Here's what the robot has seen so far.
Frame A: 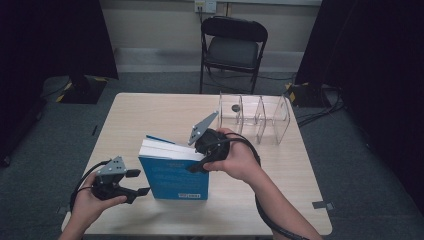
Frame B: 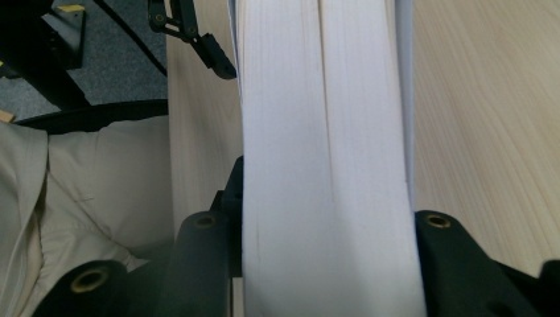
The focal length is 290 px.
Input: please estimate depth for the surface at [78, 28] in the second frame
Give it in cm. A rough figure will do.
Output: 132 centimetres
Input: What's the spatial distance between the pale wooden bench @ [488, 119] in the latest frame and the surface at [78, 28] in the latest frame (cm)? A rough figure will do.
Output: 164 centimetres
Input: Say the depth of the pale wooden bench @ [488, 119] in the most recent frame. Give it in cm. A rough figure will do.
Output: 32 centimetres
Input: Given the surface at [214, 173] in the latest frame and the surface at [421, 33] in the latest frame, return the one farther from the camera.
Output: the surface at [421, 33] in the latest frame
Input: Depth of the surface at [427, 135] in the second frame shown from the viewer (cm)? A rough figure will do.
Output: 32 centimetres
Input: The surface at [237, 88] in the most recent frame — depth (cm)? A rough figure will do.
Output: 35 centimetres
